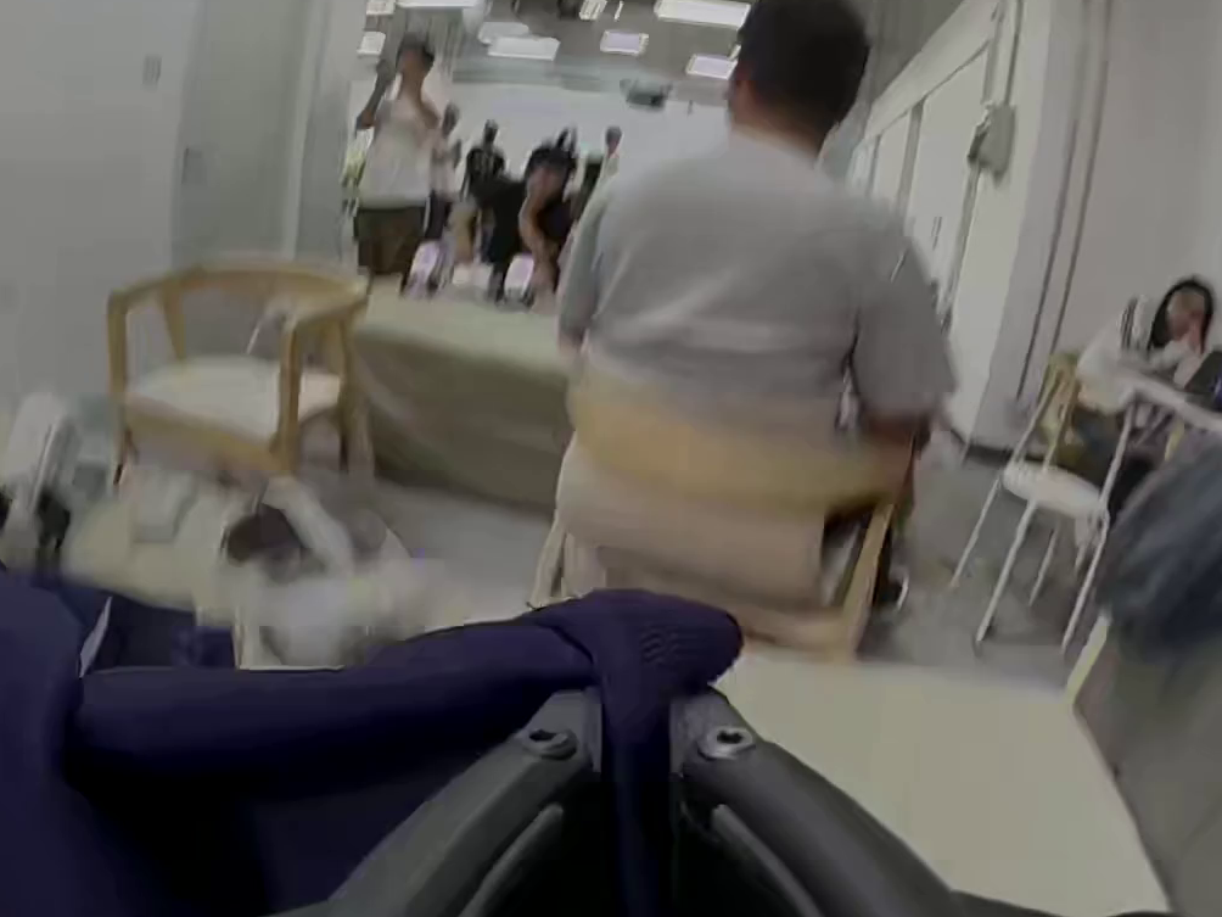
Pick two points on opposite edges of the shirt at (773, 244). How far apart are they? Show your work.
Physical size ≈ 37.3 cm
Endpoints: (742, 409), (793, 146)
Size in pixels = √((793 - 742)² + (409 - 146)²) = 268 px
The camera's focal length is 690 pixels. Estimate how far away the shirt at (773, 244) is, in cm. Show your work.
Depth = focal length × physical size / size in pixels = 690 × 37.3 / 268 = 96.0 cm
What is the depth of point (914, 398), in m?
0.90
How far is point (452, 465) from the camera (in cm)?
202.1
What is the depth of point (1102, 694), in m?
0.65
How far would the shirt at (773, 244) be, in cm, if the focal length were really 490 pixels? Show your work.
Depth = focal length × physical size / size in pixels = 490 × 37.3 / 268 = 68.2 cm
